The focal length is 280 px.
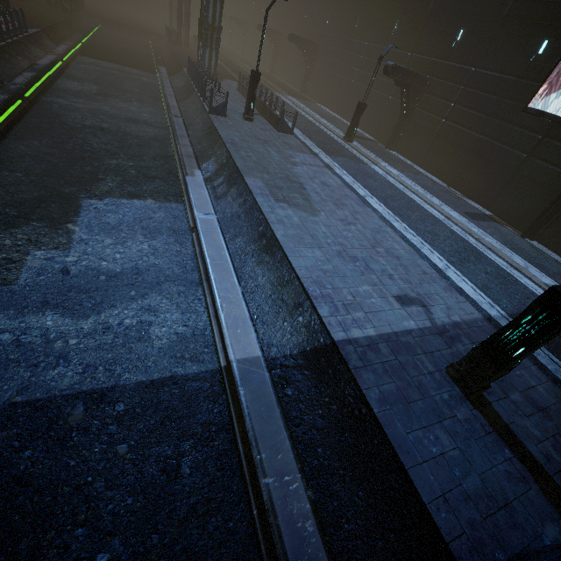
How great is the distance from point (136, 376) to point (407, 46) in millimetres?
27860

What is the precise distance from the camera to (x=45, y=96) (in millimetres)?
14117

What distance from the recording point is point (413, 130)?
20.8 metres

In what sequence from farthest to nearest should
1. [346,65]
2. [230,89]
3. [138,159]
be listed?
1. [346,65]
2. [230,89]
3. [138,159]

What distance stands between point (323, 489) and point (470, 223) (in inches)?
553

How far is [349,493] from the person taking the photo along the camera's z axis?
4.38 meters

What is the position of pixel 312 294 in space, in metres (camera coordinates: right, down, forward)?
(0.74, 0.32, 6.52)

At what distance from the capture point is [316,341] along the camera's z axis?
593cm

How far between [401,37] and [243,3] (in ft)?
165

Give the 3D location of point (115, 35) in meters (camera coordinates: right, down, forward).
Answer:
(-21.32, -31.61, 36.19)

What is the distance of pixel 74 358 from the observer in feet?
16.7

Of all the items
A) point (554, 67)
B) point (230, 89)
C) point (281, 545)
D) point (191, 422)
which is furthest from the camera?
point (230, 89)

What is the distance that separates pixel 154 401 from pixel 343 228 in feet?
24.4

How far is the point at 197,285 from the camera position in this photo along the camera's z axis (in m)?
7.27

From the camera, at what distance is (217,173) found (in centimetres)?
1189

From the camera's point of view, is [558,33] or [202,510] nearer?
[202,510]

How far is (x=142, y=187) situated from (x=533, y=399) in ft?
41.4

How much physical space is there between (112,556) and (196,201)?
8.14 meters

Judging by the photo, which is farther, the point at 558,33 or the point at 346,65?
the point at 346,65

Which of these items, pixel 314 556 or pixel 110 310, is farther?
pixel 110 310

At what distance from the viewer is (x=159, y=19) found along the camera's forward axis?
2410 inches

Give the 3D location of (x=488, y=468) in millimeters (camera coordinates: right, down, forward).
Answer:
(3320, 2998, 4473)

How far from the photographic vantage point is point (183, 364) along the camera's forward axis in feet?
18.3
